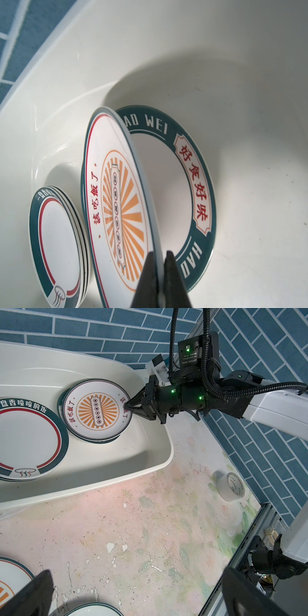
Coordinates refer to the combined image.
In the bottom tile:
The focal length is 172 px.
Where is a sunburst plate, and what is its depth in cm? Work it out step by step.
Location: (96, 411)
Opposite edges: (80, 382), (114, 439)
Size in pixels = sqrt((114 - 80)**2 + (439 - 382)**2) = 66 px
Real size ~ 17.2 cm
Distance from the camera = focal length * real size / size in pixels = 172 * 17.2 / 66 = 44.8 cm
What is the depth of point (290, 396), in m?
0.271
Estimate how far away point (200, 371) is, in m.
0.323
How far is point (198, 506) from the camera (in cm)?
55.4
